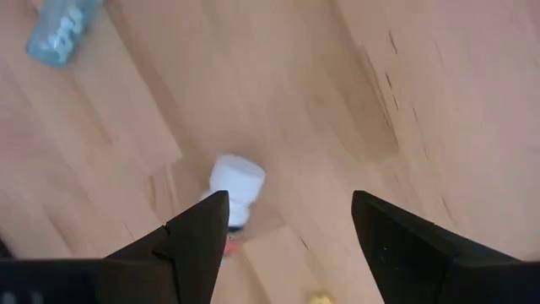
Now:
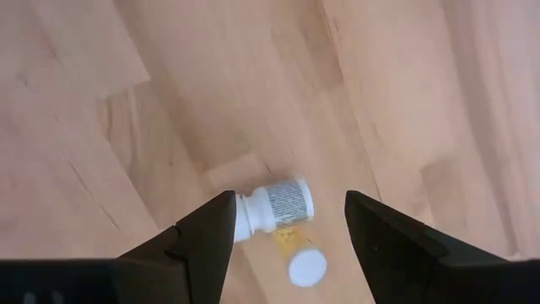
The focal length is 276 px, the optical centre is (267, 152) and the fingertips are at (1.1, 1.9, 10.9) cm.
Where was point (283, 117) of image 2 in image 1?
[320, 191]
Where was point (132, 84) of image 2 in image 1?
[169, 161]
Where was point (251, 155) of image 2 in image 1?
[284, 228]
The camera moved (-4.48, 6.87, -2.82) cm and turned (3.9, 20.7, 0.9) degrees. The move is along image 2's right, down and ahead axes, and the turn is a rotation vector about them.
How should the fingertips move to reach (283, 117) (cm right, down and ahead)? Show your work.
Match in image 1: (320, 191)
Lens distortion: small
Corrected for the turn = (320, 191) rotated by (-3.9, -20.7, -0.9) degrees = (220, 210)
Parallax in y = 210 − 117 = 93 px
Pixels from centre = 210 − 152 = 58 px
Depth = (focal length × move down − pixels from centre × move ahead) / parallax = (276 × 6.87 − 58 × (-2.82)) / 93 = (1896.12 − (-163.56)) / 93 = 2059.68 / 93 = 22.1 cm
Right of the camera = (x − centre x) × depth / focal length = (283 − 267) × 22.1 / 276 = 1.3 cm
Down from the camera = (y − centre y) × depth / focal length = (117 − 152) × 22.1 / 276 = -2.8 cm
Offset = (right, down, depth) − fingertips = (1.3, -2.8, 22.1) − (1.1, 1.9, 10.9) = (0.2, -4.7, 11.2) cm
If I closed now, would that point be between the fingertips? no
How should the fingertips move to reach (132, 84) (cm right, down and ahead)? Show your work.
Match in image 1: (169, 161)
Lens distortion: small
Corrected for the turn = (169, 161) rotated by (-3.9, -20.7, -0.9) degrees = (33, 187)
Parallax in y = 187 − 84 = 103 px
Pixels from centre = 187 − 152 = 35 px
Depth = (focal length × move down − pixels from centre × move ahead) / parallax = (276 × 6.87 − 35 × (-2.82)) / 103 = (1896.12 − (-98.7)) / 103 = 1994.82 / 103 = 19.4 cm
Right of the camera ≈ -9.6 cm
Down from the camera ≈ -4.9 cm
Offset = (right, down, depth) − fingertips = (-9.6, -4.9, 19.4) − (1.1, 1.9, 10.9) = (-10.7, -6.8, 8.5) cm
If I closed now, would that point be between the fingertips? no
